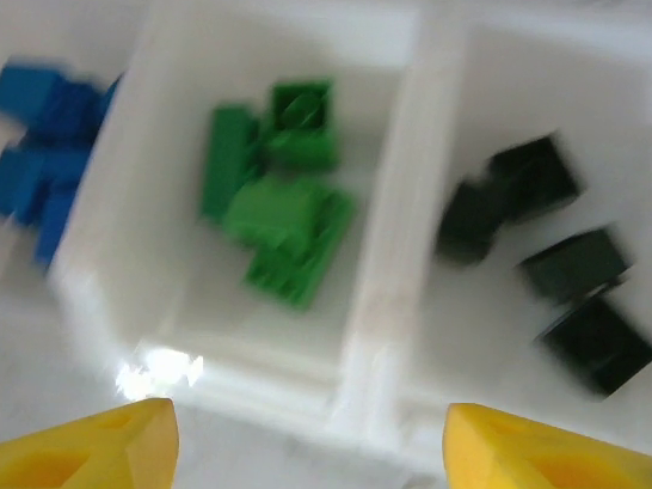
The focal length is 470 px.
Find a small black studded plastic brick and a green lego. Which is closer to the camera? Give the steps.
Small black studded plastic brick: pixel (592, 338), depth ≈ 19.2 cm
Green lego: pixel (234, 163), depth ≈ 23.4 cm
Compare the depths: 19.2 < 23.4
Closer to the camera: small black studded plastic brick
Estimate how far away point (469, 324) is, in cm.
22.5
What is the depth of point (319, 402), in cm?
18.6
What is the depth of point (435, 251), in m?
0.23
